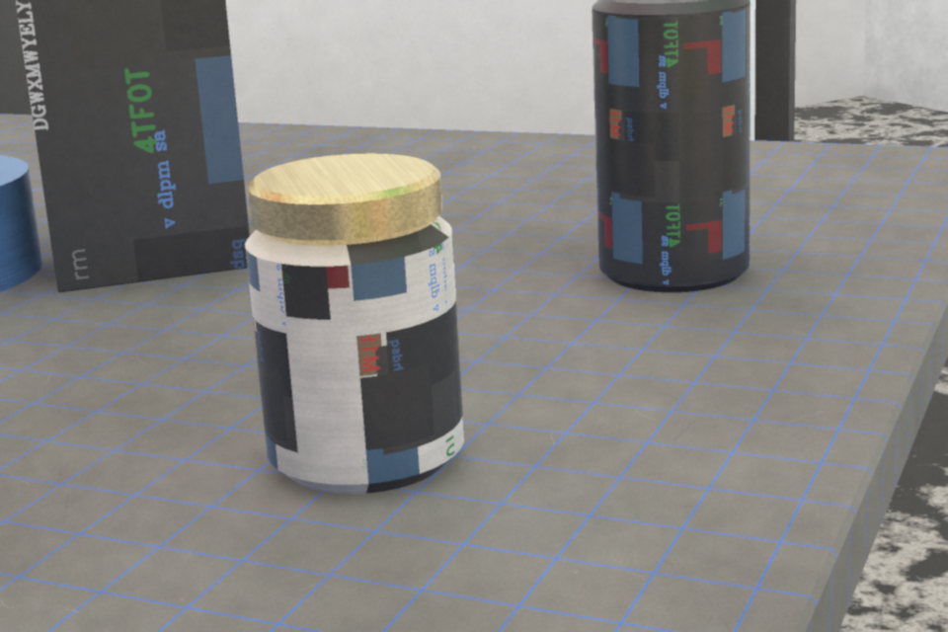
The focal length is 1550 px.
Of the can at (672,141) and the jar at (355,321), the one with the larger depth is the can.
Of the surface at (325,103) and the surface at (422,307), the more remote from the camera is the surface at (325,103).
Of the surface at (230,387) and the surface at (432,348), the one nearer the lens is the surface at (432,348).
